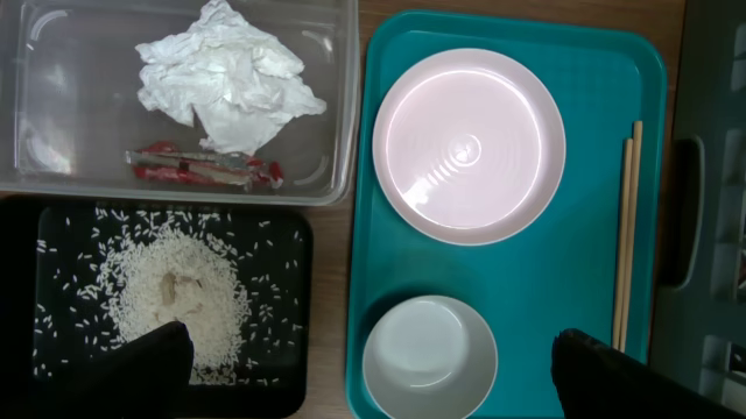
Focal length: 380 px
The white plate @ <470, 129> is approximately 18.6 centimeters in width.
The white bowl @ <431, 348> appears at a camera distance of 37.6 centimeters.
